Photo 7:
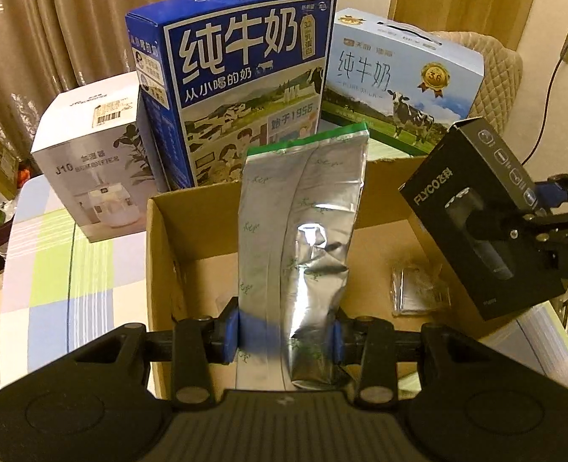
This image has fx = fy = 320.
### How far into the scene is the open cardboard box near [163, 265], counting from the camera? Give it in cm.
~27.2 centimetres

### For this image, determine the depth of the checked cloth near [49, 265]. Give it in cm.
~36.7 centimetres

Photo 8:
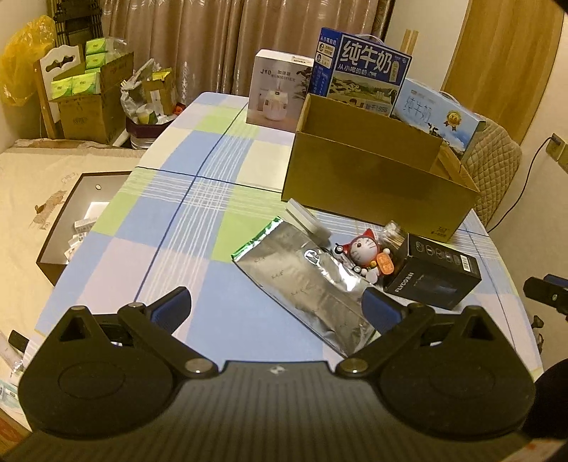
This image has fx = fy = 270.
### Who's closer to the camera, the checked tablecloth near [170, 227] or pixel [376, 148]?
The checked tablecloth near [170, 227]

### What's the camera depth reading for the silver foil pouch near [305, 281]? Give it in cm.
~28.4 centimetres

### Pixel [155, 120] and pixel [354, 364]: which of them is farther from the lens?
Pixel [155, 120]

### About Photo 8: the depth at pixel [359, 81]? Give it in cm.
~53.4 centimetres

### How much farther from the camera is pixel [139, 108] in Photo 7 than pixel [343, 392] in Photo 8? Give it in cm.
24.5 centimetres

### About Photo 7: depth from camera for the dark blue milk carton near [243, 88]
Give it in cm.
~31.1 centimetres

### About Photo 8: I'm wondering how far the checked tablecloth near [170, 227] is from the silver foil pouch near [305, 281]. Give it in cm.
~20.4 centimetres

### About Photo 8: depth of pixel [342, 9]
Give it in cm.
~108.6 centimetres

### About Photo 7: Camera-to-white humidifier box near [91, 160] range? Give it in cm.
~29.1 centimetres

